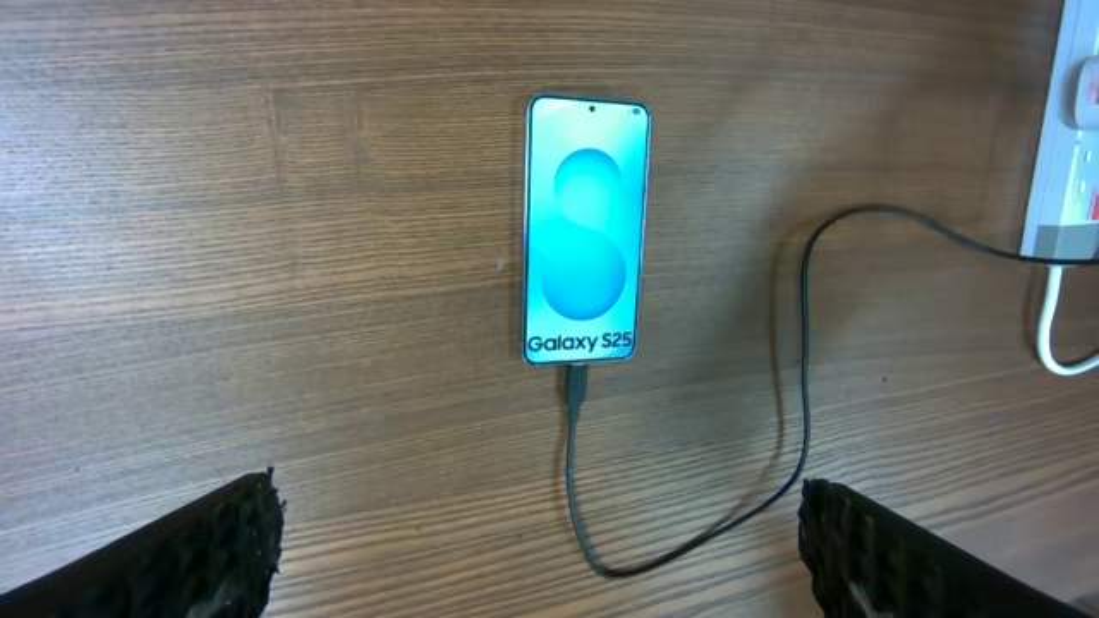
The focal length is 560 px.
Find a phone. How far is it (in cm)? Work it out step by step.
Location: (586, 131)
Edge pixels: (578, 361), (590, 101)
Apparent size = sqrt((590 - 578)**2 + (361 - 101)**2) = 260 px
True size ~ 14.4 cm
Distance from the camera = focal length * true size / apparent size = 560 * 14.4 / 260 = 31.0 cm
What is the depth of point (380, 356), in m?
0.296
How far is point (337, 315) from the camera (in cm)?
28.5
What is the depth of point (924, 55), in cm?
37.0
